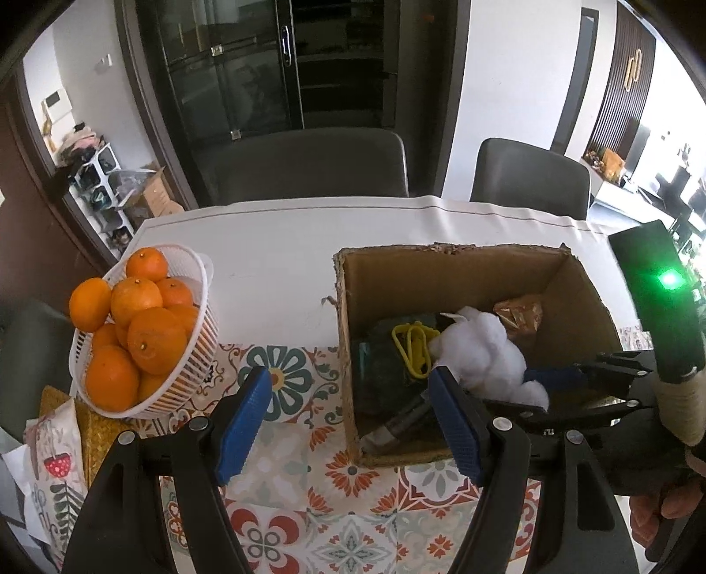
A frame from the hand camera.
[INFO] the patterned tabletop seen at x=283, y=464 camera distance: 242 mm
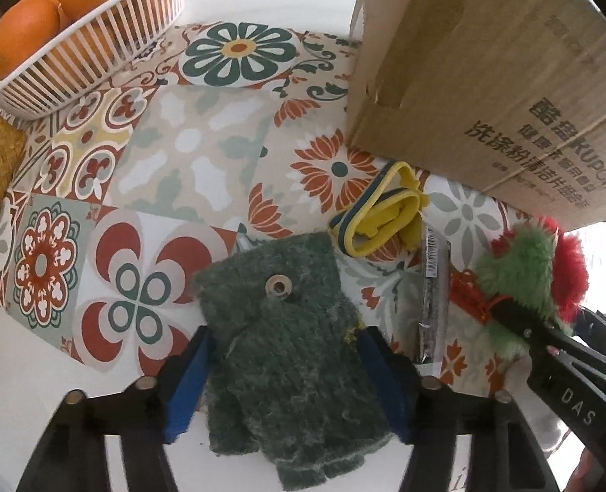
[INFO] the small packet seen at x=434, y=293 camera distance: 120 mm
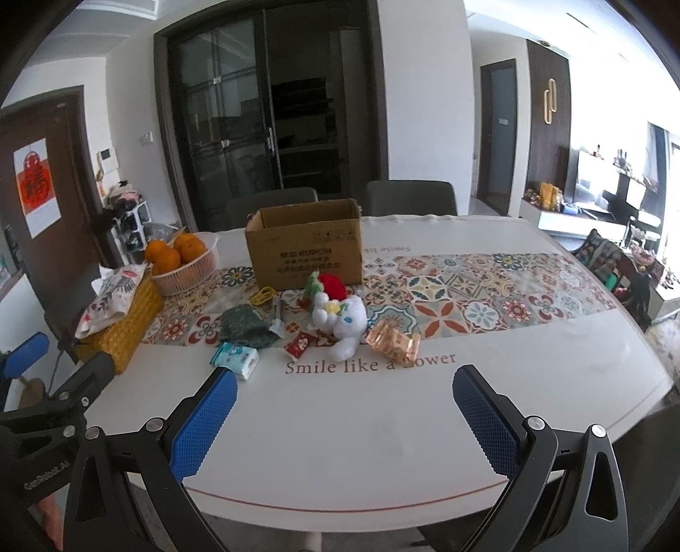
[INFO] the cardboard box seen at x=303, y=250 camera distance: 508 mm
